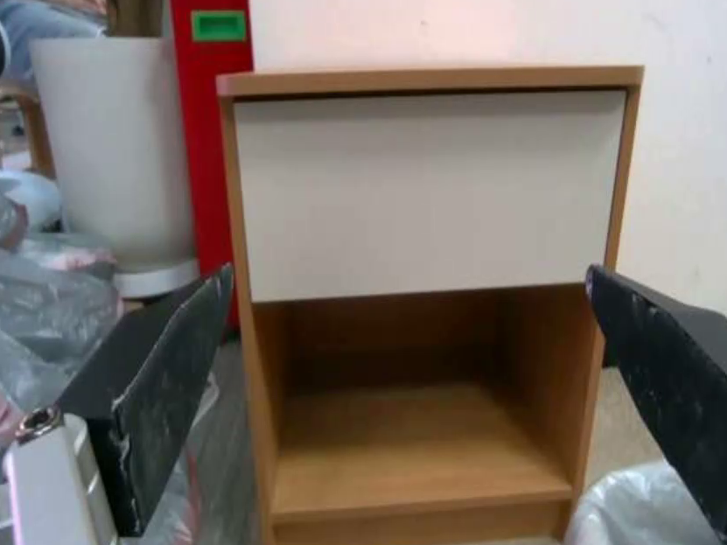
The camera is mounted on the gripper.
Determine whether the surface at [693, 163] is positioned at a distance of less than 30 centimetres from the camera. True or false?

False

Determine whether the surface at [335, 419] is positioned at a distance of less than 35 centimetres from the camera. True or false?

False

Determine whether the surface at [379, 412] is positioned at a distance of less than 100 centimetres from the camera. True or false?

True

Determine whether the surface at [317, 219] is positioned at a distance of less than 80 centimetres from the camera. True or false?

True

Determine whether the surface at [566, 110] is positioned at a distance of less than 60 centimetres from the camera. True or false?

True

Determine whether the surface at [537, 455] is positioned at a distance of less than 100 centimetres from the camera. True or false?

True

